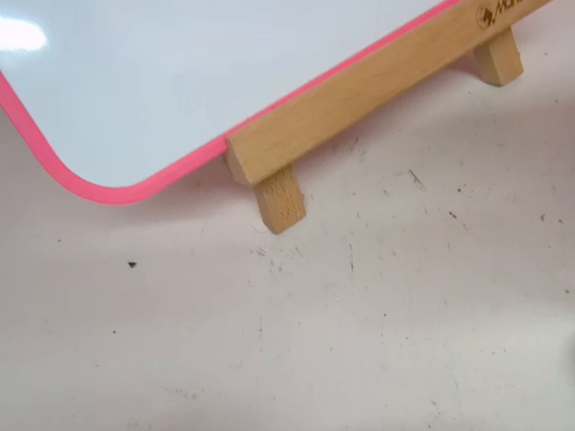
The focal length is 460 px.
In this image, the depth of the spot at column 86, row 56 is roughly 0.16 meters.
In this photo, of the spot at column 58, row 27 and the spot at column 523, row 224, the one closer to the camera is the spot at column 58, row 27.
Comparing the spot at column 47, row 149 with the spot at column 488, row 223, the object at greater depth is the spot at column 488, row 223.
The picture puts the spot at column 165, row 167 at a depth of 0.18 meters.
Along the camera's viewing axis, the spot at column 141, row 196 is 0.17 meters out.
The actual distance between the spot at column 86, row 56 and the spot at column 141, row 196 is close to 0.05 meters.
